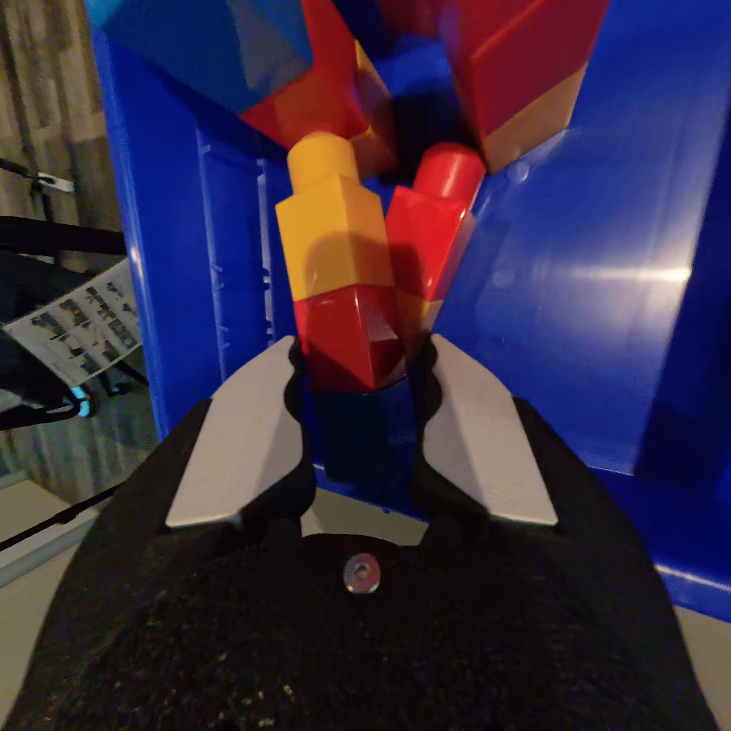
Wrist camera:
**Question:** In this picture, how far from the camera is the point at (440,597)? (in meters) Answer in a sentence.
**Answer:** It's 0.05 m away.

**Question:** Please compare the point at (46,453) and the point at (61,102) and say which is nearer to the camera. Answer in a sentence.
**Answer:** Pretty sure it's the point at (61,102).

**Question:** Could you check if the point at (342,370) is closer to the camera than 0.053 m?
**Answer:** no

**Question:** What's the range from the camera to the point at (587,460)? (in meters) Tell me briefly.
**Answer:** Looks like 0.15 m.

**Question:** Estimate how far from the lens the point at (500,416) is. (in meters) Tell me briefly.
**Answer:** About 0.09 m.

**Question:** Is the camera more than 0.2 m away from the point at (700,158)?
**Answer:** no

